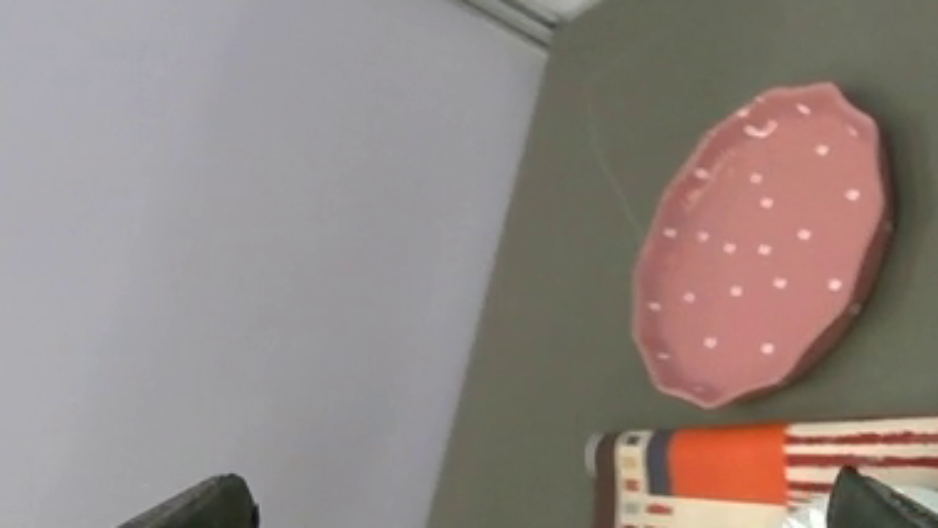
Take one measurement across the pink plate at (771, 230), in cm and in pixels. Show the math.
Actual size ≈ 19.2 cm
Edge pixels: (659, 388), (865, 114)
Apparent size = √((865 - 659)² + (388 - 114)²) = 343 px
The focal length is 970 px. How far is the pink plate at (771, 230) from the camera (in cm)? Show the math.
Distance from the camera = focal length × actual size / apparent size = 970 × 19.2 / 343 = 54.3 cm
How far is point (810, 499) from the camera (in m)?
0.474
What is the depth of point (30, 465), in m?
0.723
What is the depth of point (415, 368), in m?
0.891
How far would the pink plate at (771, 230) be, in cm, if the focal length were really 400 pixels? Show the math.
Distance from the camera = focal length × actual size / apparent size = 400 × 19.2 / 343 = 22.4 cm
